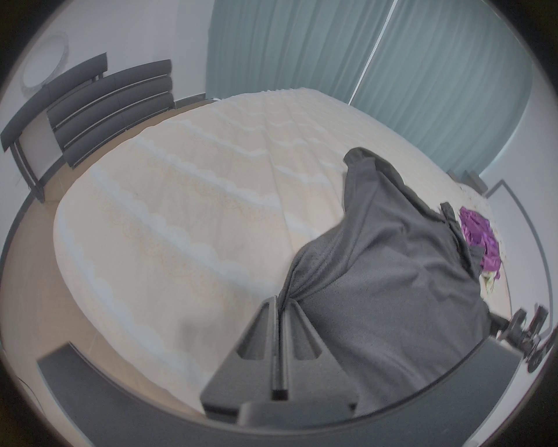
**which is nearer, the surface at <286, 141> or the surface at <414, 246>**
the surface at <414, 246>

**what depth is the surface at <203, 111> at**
239 mm

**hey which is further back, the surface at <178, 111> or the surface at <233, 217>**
the surface at <178, 111>

